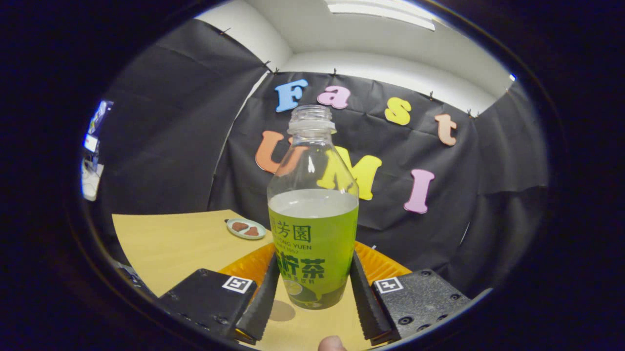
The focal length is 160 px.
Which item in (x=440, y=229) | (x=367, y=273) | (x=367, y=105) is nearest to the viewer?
(x=367, y=273)

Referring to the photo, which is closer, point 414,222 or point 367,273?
point 367,273

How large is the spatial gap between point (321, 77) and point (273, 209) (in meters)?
1.350

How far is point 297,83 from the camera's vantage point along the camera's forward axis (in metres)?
1.048

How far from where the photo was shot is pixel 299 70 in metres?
1.081

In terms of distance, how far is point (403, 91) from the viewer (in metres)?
0.863

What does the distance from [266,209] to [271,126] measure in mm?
651

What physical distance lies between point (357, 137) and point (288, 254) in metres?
0.920

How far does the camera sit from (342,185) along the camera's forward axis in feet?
0.315

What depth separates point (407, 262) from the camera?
0.701 m

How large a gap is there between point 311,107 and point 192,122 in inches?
43.87

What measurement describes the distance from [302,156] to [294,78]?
4.598ft

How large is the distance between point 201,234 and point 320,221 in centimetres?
68.6

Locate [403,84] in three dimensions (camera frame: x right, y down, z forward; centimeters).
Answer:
(68.2, -86.0, 87.2)

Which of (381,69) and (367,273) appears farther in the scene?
(381,69)

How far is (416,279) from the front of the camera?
0.057m

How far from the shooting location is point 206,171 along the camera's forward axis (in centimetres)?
95.4

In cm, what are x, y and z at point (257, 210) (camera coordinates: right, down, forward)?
(-37.2, 23.2, 91.9)

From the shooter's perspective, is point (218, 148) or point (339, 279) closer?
point (339, 279)

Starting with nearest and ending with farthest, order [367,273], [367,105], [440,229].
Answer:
[367,273], [440,229], [367,105]

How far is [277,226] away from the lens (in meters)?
0.094

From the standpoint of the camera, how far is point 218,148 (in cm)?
100.2

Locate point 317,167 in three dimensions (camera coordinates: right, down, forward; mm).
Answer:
(0, -7, 96)
